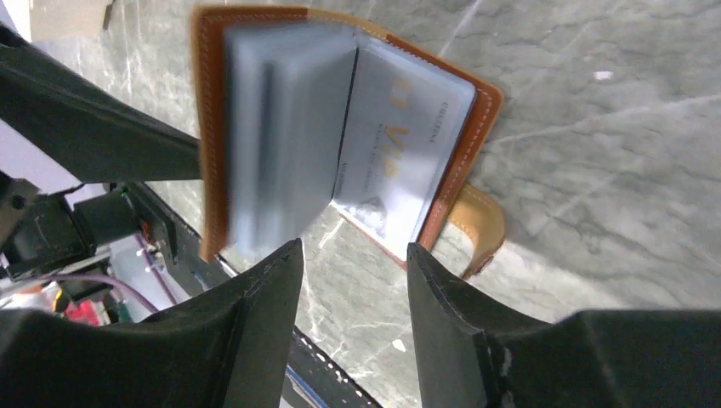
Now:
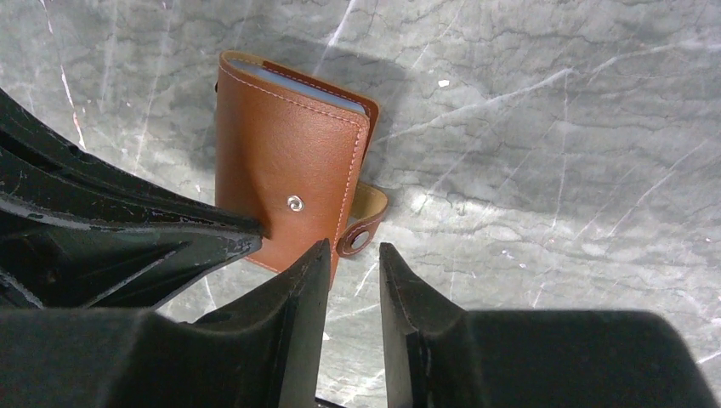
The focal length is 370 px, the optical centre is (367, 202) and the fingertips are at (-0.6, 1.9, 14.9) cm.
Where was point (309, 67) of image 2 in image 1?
[437, 46]
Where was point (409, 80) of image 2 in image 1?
[554, 68]
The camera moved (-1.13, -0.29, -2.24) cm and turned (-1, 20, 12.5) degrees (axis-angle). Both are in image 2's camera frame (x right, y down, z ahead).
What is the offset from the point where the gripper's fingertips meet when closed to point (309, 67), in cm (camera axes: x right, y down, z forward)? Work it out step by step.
Same point in image 1: (437, 46)
Lens distortion: small
With the camera's turn undone = (437, 46) rotated by (1, -20, -12.5) degrees = (270, 39)
Shift in x = 270 - 309 = -39 px
Pixels from centre = 270 - 367 = -97 px
Depth = (focal length * move right - pixels from centre * move ahead) / shift = (370 * (-1.13) - (-97) * (-2.24)) / (-39) = (-418.1 - 217.28) / (-39) = -635.38 / (-39) = 16.3 cm
Right of the camera = (x - centre x) * depth / focal length = (309 - 367) * 16.3 / 370 = -2.6 cm
Down from the camera = (y - centre y) * depth / focal length = (67 - 202) * 16.3 / 370 = -5.9 cm
Offset = (right, down, depth) - fingertips = (-2.6, -5.9, 16.3) - (-0.6, 1.9, 14.9) = (-2.0, -7.8, 1.4) cm
Between the fingers? no
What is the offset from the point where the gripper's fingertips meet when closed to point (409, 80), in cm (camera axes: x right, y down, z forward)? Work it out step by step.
Same point in image 1: (554, 68)
Lens distortion: small
With the camera's turn undone = (554, 68) rotated by (1, -20, -12.5) degrees = (383, 52)
Shift in y = 52 - 80 = -28 px
Pixels from centre = 52 - 202 = -150 px
Depth = (focal length * move down - pixels from centre * move ahead) / shift = (370 * (-0.29) - (-150) * (-2.24)) / (-28) = (-107.3 - 336) / (-28) = -443.3 / (-28) = 15.8 cm
Right of the camera = (x - centre x) * depth / focal length = (409 - 367) * 15.8 / 370 = 1.8 cm
Down from the camera = (y - centre y) * depth / focal length = (80 - 202) * 15.8 / 370 = -5.2 cm
Offset = (right, down, depth) - fingertips = (1.8, -5.2, 15.8) - (-0.6, 1.9, 14.9) = (2.4, -7.1, 0.9) cm
Between the fingers? no
